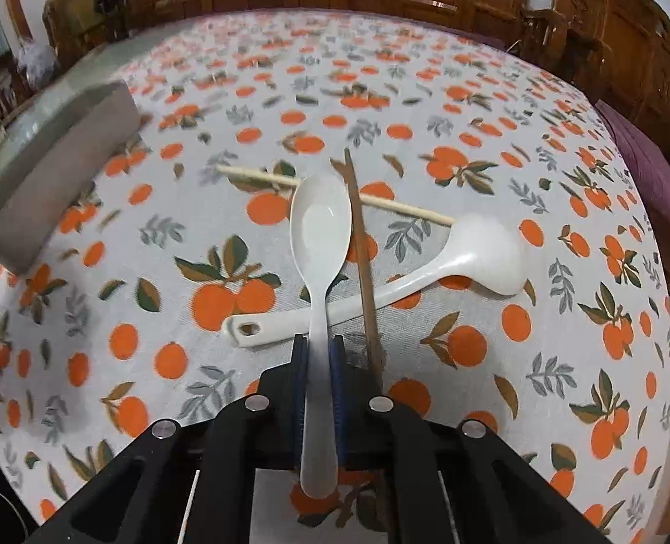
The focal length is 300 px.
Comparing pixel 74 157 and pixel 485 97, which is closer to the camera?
pixel 74 157

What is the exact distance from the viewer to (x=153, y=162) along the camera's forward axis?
20.2cm

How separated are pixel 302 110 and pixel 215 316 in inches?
7.39

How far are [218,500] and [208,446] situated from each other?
17 mm

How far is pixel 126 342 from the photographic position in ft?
0.430

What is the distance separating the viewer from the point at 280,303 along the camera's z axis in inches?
5.70

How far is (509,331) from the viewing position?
0.138 metres

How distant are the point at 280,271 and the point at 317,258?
21 mm

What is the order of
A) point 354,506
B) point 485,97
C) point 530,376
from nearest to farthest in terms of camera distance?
point 354,506
point 530,376
point 485,97

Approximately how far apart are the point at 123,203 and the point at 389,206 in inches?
7.54

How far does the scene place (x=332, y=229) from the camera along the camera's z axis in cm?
15.8

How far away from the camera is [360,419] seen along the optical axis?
7.6cm

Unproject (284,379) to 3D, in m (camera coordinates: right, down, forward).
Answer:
(-0.016, 0.035, 0.092)

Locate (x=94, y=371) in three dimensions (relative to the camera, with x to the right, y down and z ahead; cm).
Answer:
(-13.4, 5.7, 12.1)

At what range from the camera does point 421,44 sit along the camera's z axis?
344mm

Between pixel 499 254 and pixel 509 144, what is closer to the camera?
pixel 499 254

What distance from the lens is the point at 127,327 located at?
0.444ft

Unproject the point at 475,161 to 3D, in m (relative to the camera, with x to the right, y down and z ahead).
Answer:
(0.109, -0.084, 0.202)

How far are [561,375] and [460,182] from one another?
0.141m

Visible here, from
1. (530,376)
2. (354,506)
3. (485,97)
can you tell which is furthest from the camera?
(485,97)

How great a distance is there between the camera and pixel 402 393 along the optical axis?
12.4 centimetres

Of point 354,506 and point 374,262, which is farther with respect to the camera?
point 374,262

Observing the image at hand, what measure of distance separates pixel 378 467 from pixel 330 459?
40mm
